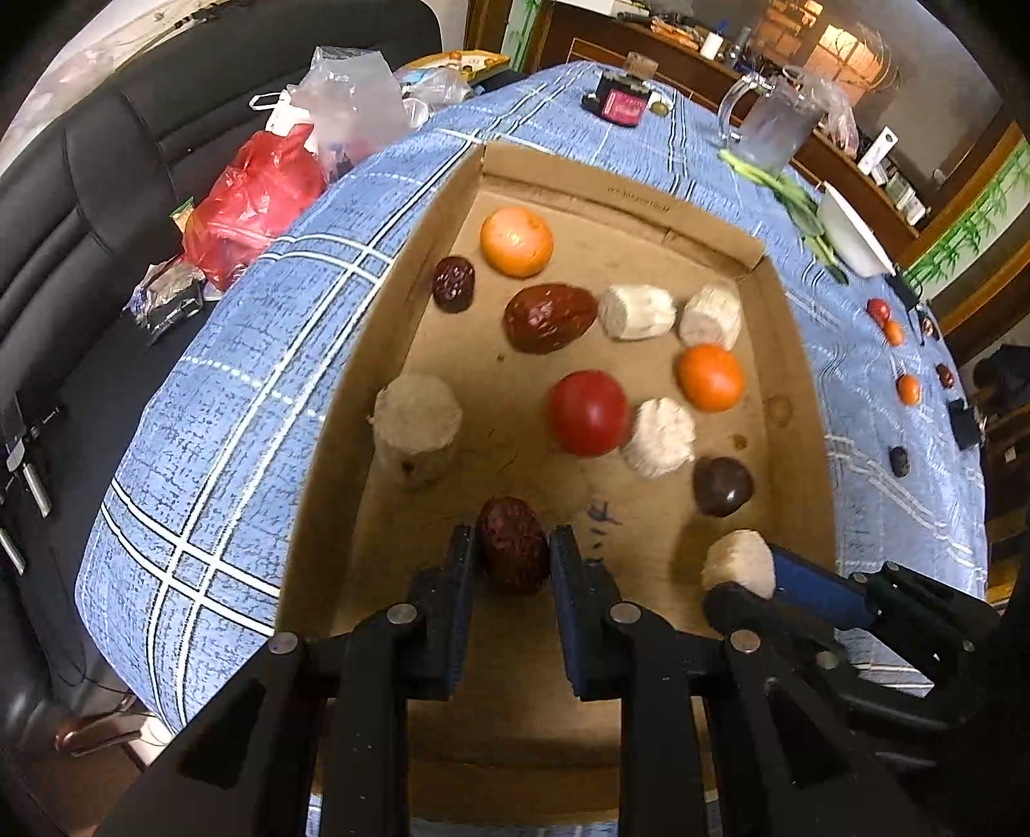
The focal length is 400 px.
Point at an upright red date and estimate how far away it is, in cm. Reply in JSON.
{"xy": [513, 545], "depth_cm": 11.3}
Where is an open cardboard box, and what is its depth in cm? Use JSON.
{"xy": [781, 333], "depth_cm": 19.5}
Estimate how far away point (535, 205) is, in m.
0.221
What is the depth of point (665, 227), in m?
0.221
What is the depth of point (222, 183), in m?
0.350
